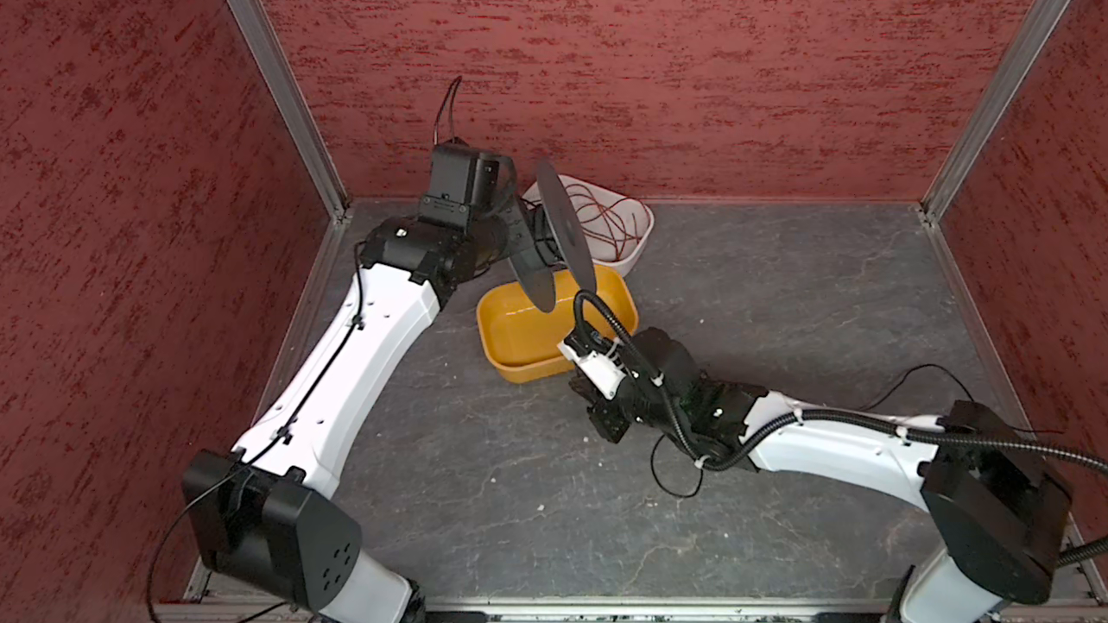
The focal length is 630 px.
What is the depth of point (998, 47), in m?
1.009
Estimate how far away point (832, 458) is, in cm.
54.7
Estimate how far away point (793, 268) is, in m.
1.154
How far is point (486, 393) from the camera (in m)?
0.984
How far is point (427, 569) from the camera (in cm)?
82.3
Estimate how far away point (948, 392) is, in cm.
98.4
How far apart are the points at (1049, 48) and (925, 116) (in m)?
0.203
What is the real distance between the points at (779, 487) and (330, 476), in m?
0.646
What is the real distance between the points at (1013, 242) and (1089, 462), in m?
0.740
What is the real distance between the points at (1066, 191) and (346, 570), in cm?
103.8
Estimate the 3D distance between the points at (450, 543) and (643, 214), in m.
0.613
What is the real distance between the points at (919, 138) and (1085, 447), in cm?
56.7
